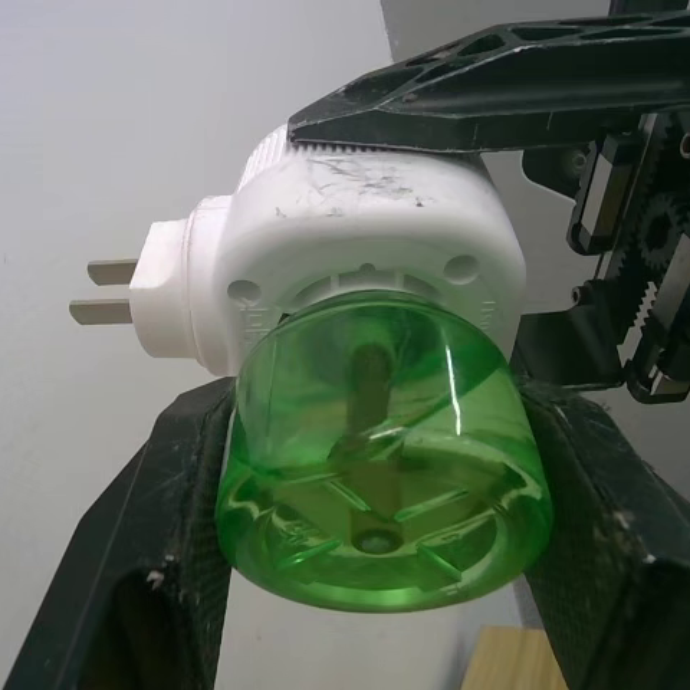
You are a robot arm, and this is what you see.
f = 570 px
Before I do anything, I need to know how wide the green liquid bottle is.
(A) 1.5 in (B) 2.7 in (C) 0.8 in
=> A
